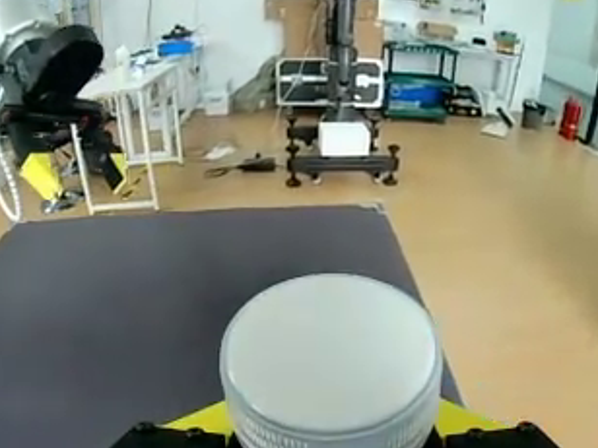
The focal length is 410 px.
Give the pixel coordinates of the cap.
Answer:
[332, 375]

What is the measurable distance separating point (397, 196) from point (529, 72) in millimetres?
3173

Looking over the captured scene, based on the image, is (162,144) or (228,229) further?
(162,144)

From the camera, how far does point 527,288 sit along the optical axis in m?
1.620

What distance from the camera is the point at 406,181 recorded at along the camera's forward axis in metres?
2.546

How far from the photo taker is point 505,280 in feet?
5.501

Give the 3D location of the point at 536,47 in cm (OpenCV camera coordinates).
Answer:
(269.8, -215.1, 391.7)

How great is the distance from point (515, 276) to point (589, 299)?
0.382m

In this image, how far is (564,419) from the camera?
102.1 cm

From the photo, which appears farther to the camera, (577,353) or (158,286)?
(577,353)

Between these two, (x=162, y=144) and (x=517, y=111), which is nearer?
(x=162, y=144)

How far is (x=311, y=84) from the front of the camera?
337.4 centimetres

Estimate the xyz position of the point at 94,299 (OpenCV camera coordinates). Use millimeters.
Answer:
(-266, 92, 475)

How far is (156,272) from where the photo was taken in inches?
20.69

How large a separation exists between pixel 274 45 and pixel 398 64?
1259mm

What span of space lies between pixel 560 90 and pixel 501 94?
0.718m

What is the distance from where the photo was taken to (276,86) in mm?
3828

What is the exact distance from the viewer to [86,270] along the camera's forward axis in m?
0.528
